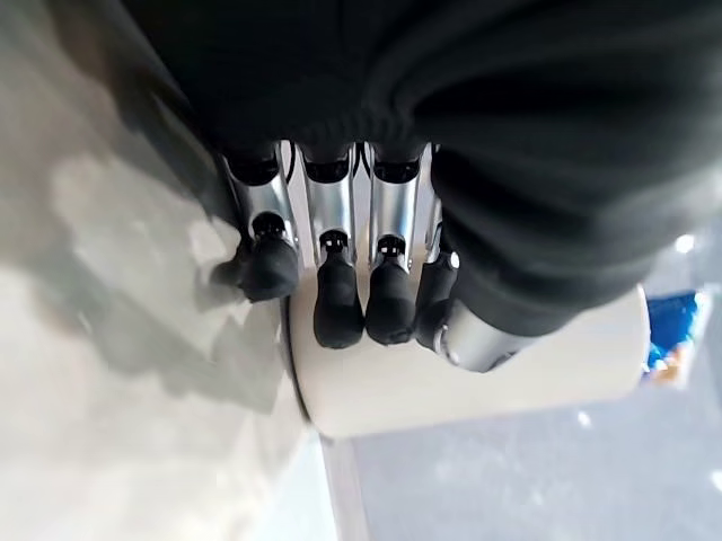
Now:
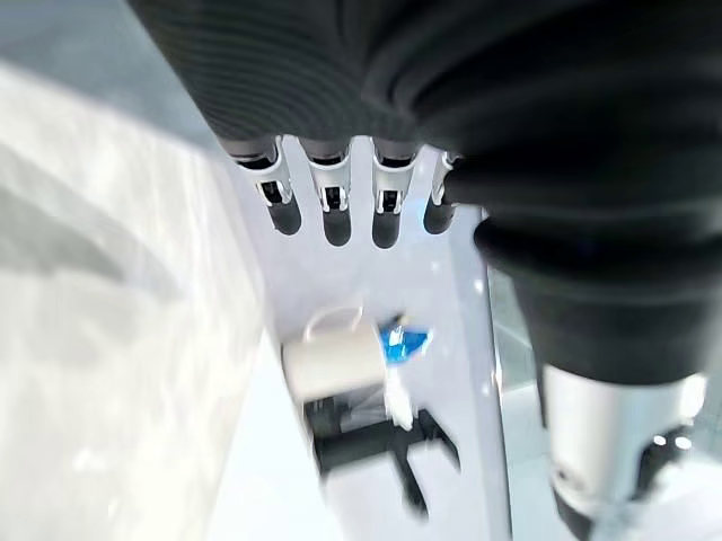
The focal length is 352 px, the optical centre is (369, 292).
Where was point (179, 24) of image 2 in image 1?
on the gripper
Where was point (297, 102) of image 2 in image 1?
on the gripper
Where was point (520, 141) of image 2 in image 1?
on the gripper
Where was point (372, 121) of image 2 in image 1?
on the gripper
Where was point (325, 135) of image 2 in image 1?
on the gripper
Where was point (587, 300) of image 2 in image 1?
on the gripper
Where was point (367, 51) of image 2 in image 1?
on the gripper
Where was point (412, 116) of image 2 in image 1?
on the gripper
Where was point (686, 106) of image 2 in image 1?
on the gripper
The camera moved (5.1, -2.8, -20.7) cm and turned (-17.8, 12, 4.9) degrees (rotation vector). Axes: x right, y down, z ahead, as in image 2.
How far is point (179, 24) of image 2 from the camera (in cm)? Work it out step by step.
Match in image 1: it moves with the camera, so can't triangulate
Estimated depth ~ 5.4 cm
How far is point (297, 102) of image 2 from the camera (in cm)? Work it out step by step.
Match in image 1: it moves with the camera, so can't triangulate
Estimated depth ~ 6.5 cm
